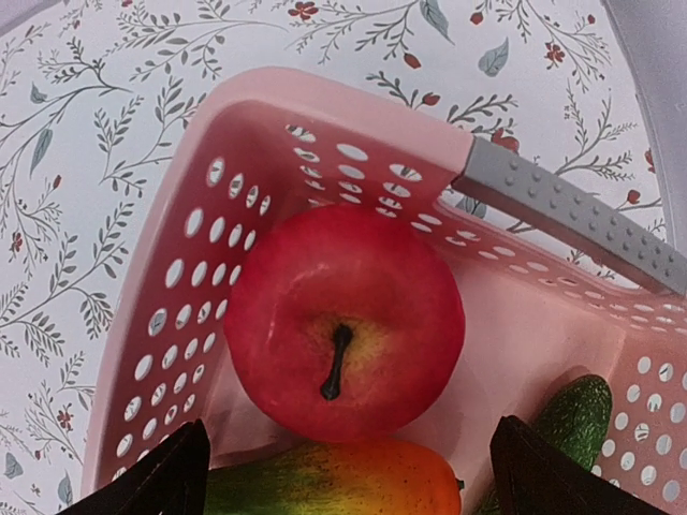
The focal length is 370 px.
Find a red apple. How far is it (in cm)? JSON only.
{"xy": [345, 324], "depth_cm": 9.7}
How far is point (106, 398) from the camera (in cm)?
7.7
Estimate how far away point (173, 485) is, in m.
0.071
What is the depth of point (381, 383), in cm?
9.1
